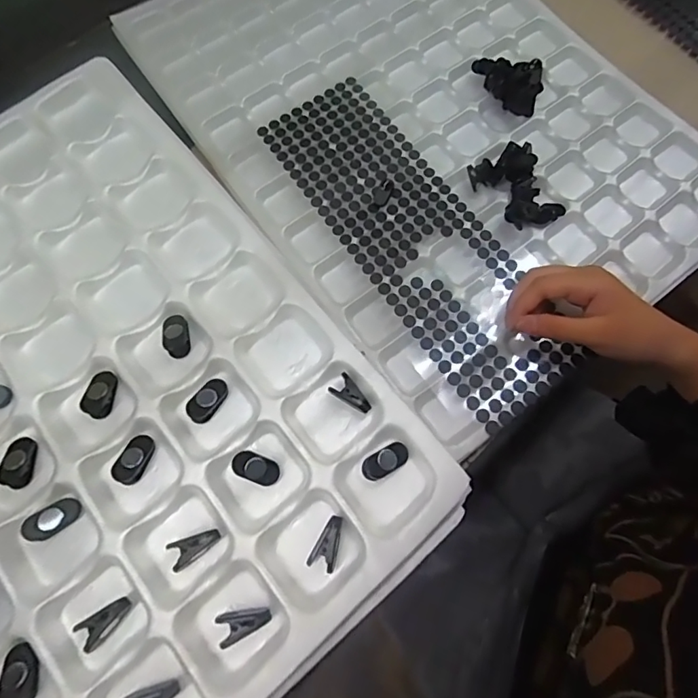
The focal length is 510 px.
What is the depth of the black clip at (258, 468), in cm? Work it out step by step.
Endpoints: (232, 459), (279, 477)
Real size ≈ 2.4 cm
Apparent size = √((279 − 232)² + (477 − 459)²) = 50 px
Distance = focal length × real size ÷ apparent size = 510 × 2.4 ÷ 50 = 24.5 cm
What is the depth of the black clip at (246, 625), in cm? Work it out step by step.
Endpoints: (219, 644), (271, 613)
Real size ≈ 2.6 cm
Apparent size = √((271 − 219)² + (644 − 613)²) = 61 px
Distance = focal length × real size ÷ apparent size = 510 × 2.6 ÷ 61 = 21.7 cm
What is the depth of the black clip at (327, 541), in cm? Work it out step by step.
Endpoints: (340, 516), (308, 566)
Real size ≈ 2.7 cm
Apparent size = √((340 − 308)² + (566 − 516)²) = 59 px
Distance = focal length × real size ÷ apparent size = 510 × 2.7 ÷ 59 = 23.3 cm
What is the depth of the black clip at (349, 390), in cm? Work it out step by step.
Endpoints: (341, 378), (371, 405)
Real size ≈ 2.0 cm
Apparent size = √((371 − 341)² + (405 − 378)²) = 40 px
Distance = focal length × real size ÷ apparent size = 510 × 2.0 ÷ 40 = 25.5 cm
